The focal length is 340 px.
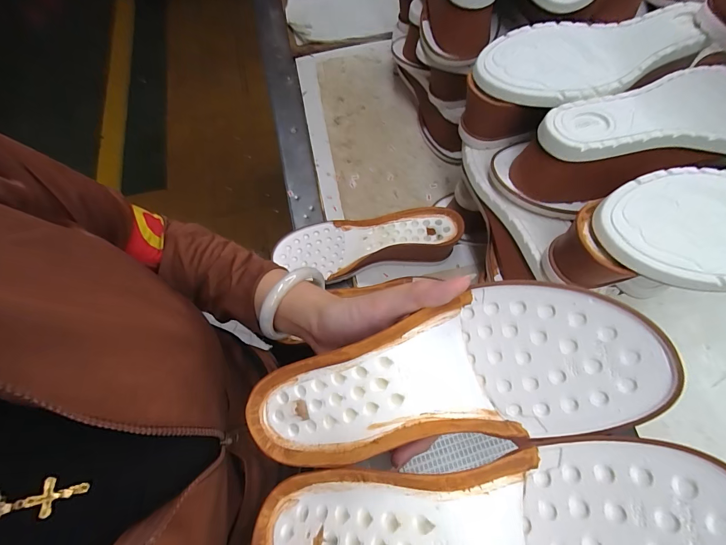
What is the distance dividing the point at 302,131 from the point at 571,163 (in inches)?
16.78

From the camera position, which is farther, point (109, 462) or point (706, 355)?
point (706, 355)

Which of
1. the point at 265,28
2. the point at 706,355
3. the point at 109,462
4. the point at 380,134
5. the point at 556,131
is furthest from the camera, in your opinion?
the point at 265,28

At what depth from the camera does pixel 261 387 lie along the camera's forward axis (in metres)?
0.23

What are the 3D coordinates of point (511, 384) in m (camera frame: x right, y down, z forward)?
(0.088, 0.066, 0.200)

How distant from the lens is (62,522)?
0.15m

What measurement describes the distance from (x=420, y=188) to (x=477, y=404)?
0.35 m

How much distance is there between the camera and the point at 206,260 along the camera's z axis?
12.86 inches

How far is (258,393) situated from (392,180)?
36.2 cm

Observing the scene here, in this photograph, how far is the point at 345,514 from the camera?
0.647 feet

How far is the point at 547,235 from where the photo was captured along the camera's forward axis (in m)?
0.30

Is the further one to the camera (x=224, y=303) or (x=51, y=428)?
(x=224, y=303)

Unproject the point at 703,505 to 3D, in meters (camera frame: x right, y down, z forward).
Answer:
(0.141, 0.096, 0.139)

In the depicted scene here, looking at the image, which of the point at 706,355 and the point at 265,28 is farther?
the point at 265,28

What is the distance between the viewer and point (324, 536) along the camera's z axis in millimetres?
196

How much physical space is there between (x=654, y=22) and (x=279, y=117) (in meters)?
0.49

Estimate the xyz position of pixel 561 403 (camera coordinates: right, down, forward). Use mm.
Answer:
(110, 73, 188)

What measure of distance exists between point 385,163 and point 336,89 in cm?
17.8

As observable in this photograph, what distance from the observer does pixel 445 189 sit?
48.6 centimetres

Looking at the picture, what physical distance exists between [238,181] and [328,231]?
1779 millimetres

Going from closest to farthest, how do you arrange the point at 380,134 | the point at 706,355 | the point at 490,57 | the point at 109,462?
the point at 109,462
the point at 490,57
the point at 706,355
the point at 380,134

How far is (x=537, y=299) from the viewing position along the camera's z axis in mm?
189

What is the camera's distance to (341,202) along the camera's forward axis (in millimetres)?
491
